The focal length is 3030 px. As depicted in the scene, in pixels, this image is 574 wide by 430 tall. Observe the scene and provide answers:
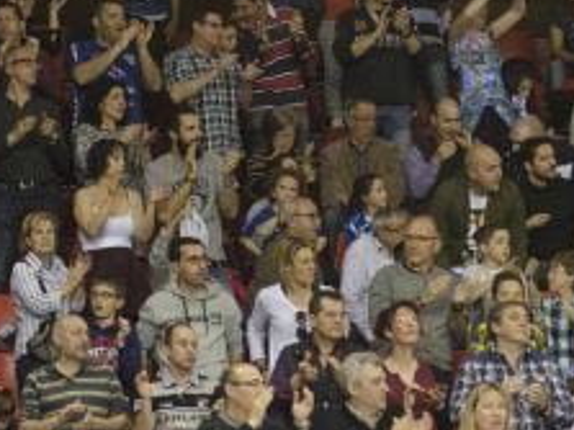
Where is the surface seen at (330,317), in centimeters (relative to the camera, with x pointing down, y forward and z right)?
(53, 1552, 22)

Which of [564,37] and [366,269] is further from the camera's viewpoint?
[564,37]

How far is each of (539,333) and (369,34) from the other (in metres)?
3.54

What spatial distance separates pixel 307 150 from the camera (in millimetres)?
18910

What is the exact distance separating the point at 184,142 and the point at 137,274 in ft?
4.16

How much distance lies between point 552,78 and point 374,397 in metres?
6.66

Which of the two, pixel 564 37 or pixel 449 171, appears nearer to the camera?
pixel 449 171

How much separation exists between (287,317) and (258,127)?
2995mm

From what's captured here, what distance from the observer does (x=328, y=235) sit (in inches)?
711

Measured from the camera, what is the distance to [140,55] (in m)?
19.2

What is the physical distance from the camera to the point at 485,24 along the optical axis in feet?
69.8

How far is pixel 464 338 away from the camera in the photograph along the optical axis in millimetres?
16388

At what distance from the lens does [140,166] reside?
18092 mm

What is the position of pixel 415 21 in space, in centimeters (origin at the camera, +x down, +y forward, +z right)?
(-125, 1966, 84)

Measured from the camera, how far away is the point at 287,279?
16481mm

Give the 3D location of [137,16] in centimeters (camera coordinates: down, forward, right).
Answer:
(-132, 2027, -99)

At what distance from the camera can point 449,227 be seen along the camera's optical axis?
17.6 meters

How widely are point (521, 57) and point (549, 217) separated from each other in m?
3.59

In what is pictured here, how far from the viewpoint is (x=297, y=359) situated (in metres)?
15.6

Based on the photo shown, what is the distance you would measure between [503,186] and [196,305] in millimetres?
2376
